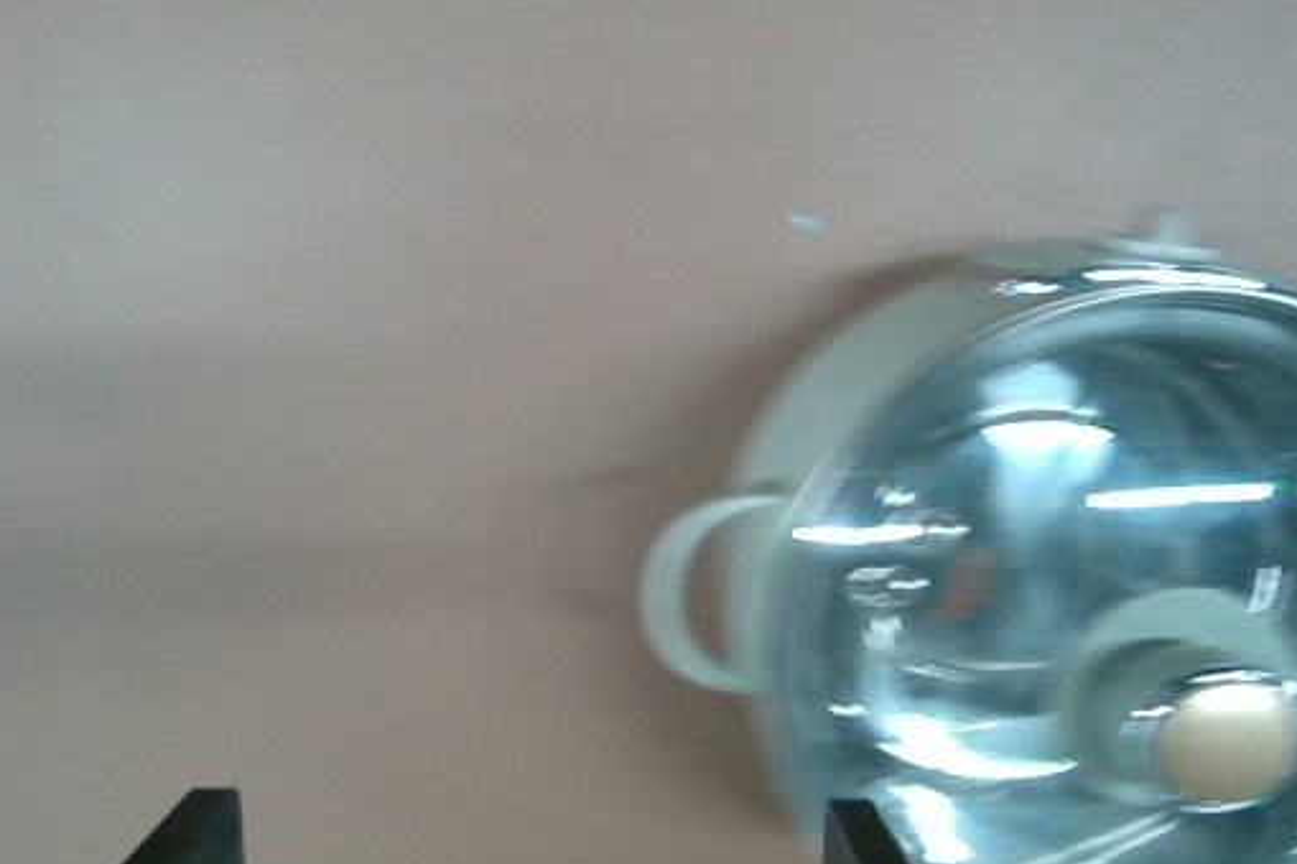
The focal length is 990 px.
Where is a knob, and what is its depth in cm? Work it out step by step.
Position in the image: (1226, 742)
Endpoints: (1212, 686), (1243, 801)
Size in the image = sqrt((1243 - 1212)^2 + (801 - 686)^2) = 119 px
True size: about 3.4 cm
Depth = focal length * true size / size in the image = 990 * 3.4 / 119 = 28.3 cm
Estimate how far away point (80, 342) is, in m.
0.449
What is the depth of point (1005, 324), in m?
0.310
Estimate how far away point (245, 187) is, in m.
0.430
